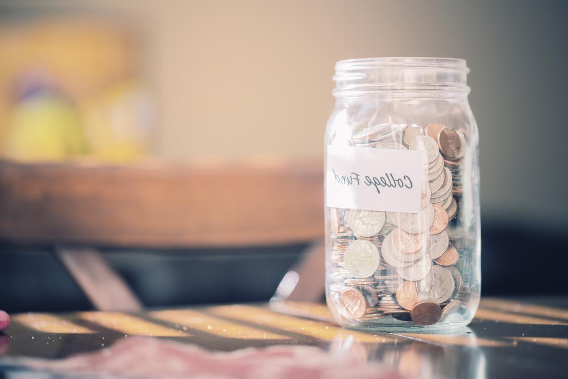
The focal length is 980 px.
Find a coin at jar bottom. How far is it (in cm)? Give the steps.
Location: (436, 285)
Opposite edges: (420, 297), (451, 275)
Size in pixels = √((451 − 420)² + (297 − 275)²) = 38 px
Physical size ≈ 2.4 cm
Depth = focal length × physical size ÷ size in pixels = 980 × 2.4 ÷ 38 = 61.9 cm
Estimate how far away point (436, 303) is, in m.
0.61
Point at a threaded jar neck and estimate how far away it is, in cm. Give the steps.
Location: (401, 76)
Opposite edges: (333, 78), (466, 76)
Size in pixels = √((466 − 333)² + (78 − 76)²) = 133 px
Physical size ≈ 8.7 cm
Depth = focal length × physical size ÷ size in pixels = 980 × 8.7 ÷ 133 = 64.1 cm
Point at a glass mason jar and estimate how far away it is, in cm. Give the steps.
Location: (402, 196)
Opposite edges: (400, 58), (402, 331)
Size in pixels = √((402 − 400)² + (331 − 58)²) = 273 px
Physical size ≈ 17.2 cm
Depth = focal length × physical size ÷ size in pixels = 980 × 17.2 ÷ 273 = 61.7 cm
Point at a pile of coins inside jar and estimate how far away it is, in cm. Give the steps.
Location: (405, 241)
Opposite edges: (381, 318), (435, 123)
Size in pixels = √((435 − 381)² + (318 − 123)²) = 202 px
Physical size ≈ 12.6 cm
Depth = focal length × physical size ÷ size in pixels = 980 × 12.6 ÷ 202 = 61.1 cm
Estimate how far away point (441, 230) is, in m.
0.61
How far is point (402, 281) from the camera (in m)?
0.61
